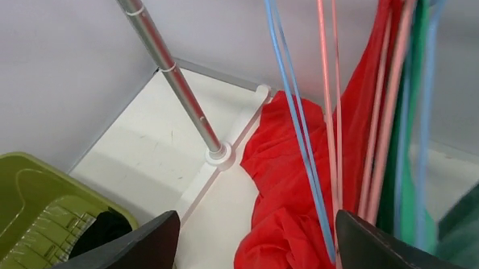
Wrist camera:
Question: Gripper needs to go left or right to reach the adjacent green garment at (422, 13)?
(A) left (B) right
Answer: B

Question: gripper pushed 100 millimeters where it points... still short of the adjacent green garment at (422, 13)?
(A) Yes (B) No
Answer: A

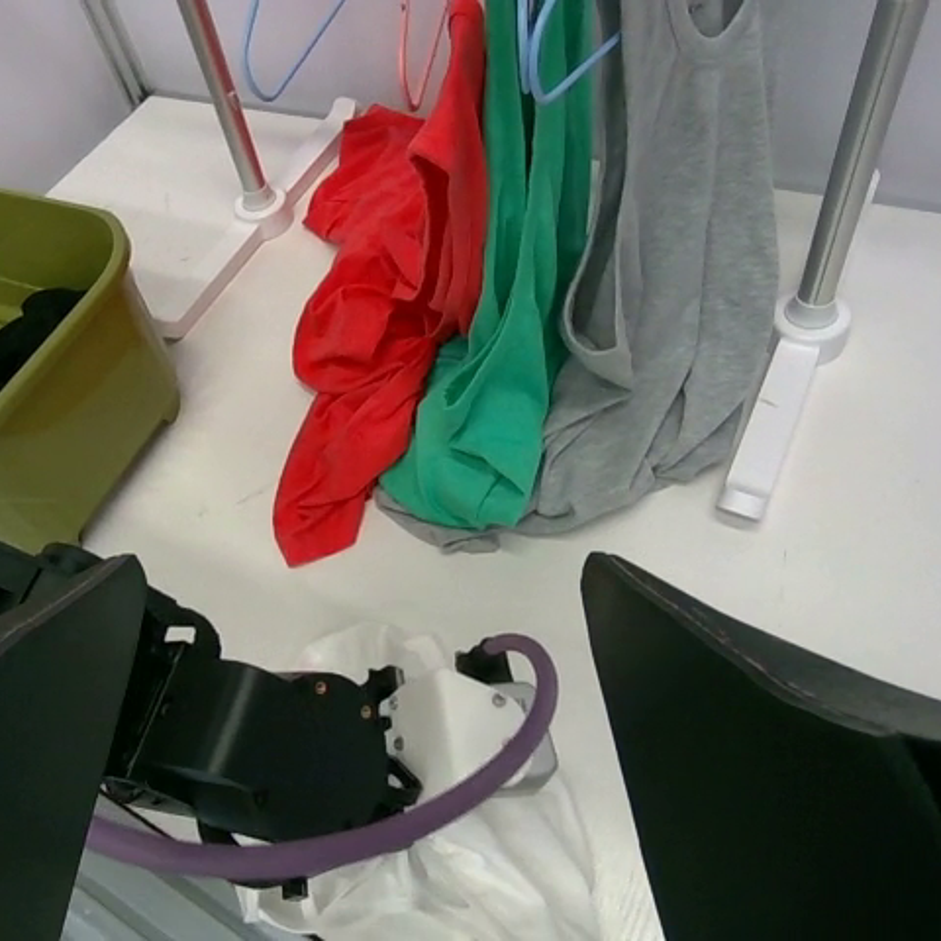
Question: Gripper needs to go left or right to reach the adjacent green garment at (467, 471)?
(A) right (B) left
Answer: A

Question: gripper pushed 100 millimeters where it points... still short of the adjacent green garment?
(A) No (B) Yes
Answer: B

